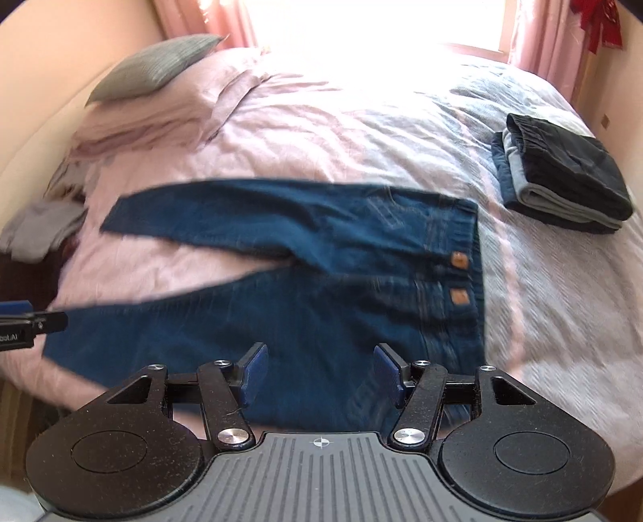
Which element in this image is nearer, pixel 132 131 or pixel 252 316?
pixel 252 316

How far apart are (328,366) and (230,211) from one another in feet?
1.25

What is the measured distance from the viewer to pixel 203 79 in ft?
2.25

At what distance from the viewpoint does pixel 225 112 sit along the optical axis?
0.79 m

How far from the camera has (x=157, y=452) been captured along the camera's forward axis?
0.05 metres

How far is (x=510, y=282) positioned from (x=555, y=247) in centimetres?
14.6

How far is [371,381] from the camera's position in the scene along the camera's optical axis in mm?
358

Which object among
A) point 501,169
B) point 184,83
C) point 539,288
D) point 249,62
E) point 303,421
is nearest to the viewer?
point 303,421

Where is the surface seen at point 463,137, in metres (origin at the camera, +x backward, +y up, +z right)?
(-0.626, 0.346, 0.355)

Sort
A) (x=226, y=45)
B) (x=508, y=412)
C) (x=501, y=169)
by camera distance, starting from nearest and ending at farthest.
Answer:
(x=508, y=412)
(x=501, y=169)
(x=226, y=45)

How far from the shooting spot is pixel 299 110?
0.76 meters

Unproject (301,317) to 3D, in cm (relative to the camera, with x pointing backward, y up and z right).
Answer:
(-41.4, -5.8, -2.8)

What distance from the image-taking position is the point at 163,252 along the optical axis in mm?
552

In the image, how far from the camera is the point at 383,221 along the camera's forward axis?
48.8 cm

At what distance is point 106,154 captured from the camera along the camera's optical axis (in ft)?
2.64

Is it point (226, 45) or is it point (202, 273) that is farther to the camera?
point (226, 45)

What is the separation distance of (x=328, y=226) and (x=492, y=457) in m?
0.48

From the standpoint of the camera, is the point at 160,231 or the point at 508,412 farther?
the point at 160,231

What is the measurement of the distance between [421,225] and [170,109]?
0.78 metres

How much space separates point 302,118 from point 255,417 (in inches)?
28.70

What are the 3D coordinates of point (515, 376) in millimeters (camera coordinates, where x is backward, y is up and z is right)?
(-344, -143, 277)

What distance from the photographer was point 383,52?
97.7 cm

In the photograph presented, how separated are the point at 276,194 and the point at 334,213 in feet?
0.41
